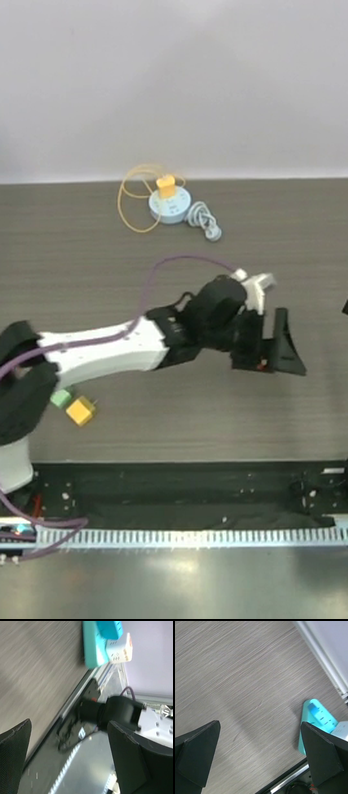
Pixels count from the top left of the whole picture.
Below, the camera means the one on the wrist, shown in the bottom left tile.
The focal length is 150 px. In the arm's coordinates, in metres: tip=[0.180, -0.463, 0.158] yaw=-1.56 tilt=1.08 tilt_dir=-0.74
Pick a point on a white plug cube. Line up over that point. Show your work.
White plug cube: pixel (119, 649)
Spot straight below the gripper: (0, 704)
Error right in the image ≈ 0.279 m
Error up in the image ≈ 0.114 m
Image right, in the arm's axes = (cos(yaw), sin(yaw)) = (cos(-1.56), sin(-1.56)) = (0.011, -1.000)
Image up, in the arm's axes = (-sin(yaw), cos(yaw)) = (1.000, 0.011)
Move = error right · image right + error up · image up = 0.279 · (0.011, -1.000) + 0.114 · (1.000, 0.011) = (0.117, -0.278) m
Goal = tip + move = (0.180, -0.463) + (0.117, -0.278) = (0.297, -0.741) m
Distance to move = √(0.117² + (-0.278)²) = 0.302 m
Lined up to begin with (within 0.02 m)? 0.302 ≥ 0.02, so no
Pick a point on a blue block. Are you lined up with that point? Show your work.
Blue block: pixel (108, 624)
Spot straight below the gripper: (0, 704)
Error right in the image ≈ 0.222 m
Error up in the image ≈ 0.161 m
Image right, in the arm's axes = (cos(yaw), sin(yaw)) = (cos(-1.56), sin(-1.56)) = (0.011, -1.000)
Image up, in the arm's axes = (-sin(yaw), cos(yaw)) = (1.000, 0.011)
Move = error right · image right + error up · image up = 0.222 · (0.011, -1.000) + 0.161 · (1.000, 0.011) = (0.163, -0.220) m
Goal = tip + move = (0.180, -0.463) + (0.163, -0.220) = (0.343, -0.683) m
Distance to move = √(0.163² + (-0.220)²) = 0.274 m
Lined up (within 0.02 m)? 0.274 ≥ 0.02, so no
